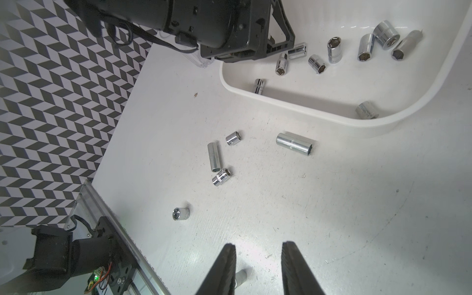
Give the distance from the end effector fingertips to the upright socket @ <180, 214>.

216 mm.

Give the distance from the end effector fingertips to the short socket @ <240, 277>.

151 mm.

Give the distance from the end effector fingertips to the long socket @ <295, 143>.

150 mm.

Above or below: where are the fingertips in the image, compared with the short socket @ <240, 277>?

Above.

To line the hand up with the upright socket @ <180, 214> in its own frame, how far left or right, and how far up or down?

111 mm to the left; 121 mm down.

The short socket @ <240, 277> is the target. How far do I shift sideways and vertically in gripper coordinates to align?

10 mm to the left; 139 mm down.

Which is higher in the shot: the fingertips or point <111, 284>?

The fingertips.

